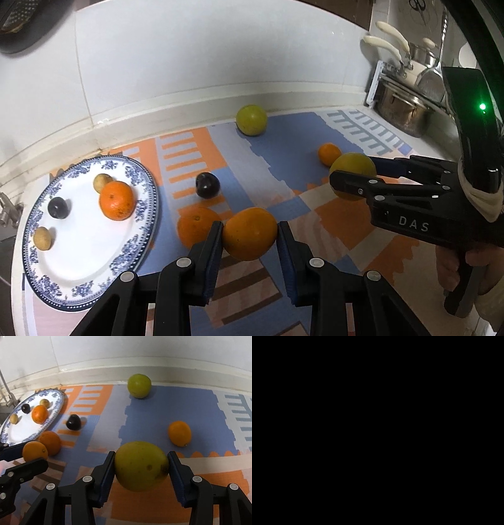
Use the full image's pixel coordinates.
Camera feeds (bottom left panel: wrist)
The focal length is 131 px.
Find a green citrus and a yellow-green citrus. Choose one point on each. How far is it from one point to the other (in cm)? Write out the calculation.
Green citrus: at (139, 385), depth ≈ 23.8 cm
Yellow-green citrus: at (141, 466), depth ≈ 9.2 cm
Difference in the image plane ≈ 9.8 cm
Depth difference = 23.8 − 9.2 = 14.6 cm
Distance = √(difference in the image plane² + depth difference²) = √(9.8² + 14.6²) = 17.6 cm
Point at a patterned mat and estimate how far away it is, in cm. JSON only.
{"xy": [182, 404], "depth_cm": 24.7}
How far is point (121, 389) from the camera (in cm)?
29.0
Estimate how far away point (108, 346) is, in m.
0.277
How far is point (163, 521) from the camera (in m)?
0.108
